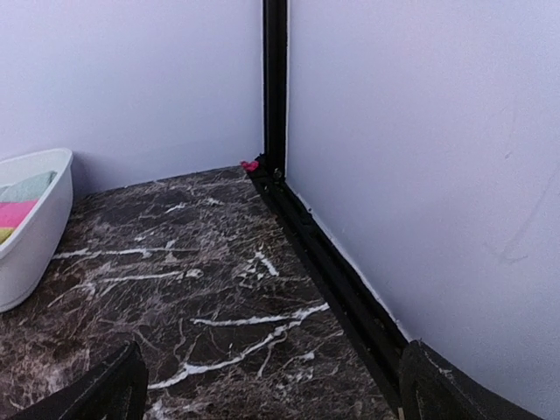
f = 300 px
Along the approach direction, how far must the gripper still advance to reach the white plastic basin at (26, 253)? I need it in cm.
Approx. 11.8cm
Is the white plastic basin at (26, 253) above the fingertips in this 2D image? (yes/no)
Yes
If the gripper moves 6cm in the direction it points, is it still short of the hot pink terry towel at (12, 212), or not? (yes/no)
Yes
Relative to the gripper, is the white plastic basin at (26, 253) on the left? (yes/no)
Yes
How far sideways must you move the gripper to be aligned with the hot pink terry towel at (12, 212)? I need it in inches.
11.3in left
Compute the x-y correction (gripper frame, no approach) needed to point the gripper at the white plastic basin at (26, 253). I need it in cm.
23.7cm left; 4.4cm down
